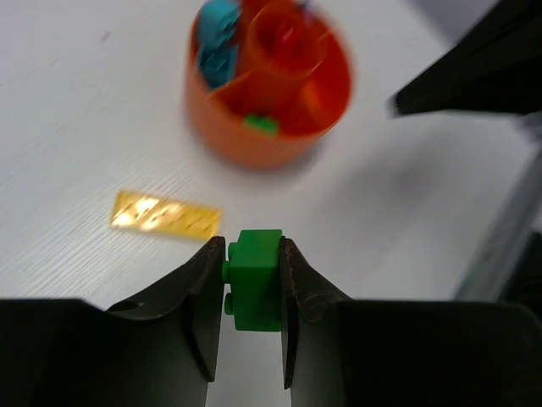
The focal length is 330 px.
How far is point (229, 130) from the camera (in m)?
0.274
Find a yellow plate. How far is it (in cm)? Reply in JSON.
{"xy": [144, 212], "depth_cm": 30.9}
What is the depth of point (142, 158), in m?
0.322
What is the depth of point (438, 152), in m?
0.445
